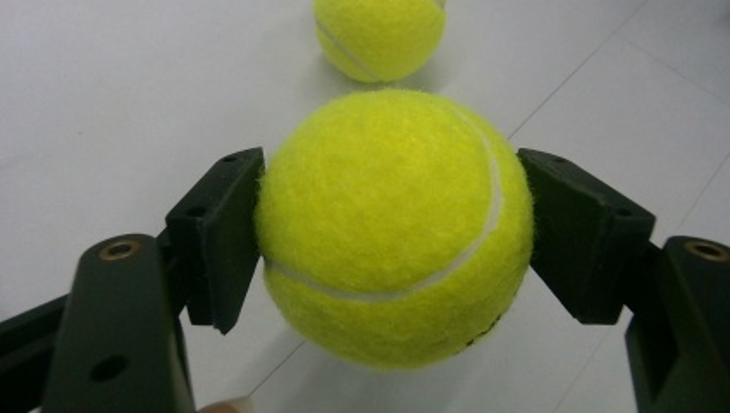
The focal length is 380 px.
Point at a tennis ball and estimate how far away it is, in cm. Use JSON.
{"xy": [393, 212], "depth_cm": 7.6}
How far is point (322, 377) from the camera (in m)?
0.15
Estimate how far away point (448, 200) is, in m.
0.08
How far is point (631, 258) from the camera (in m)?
0.08
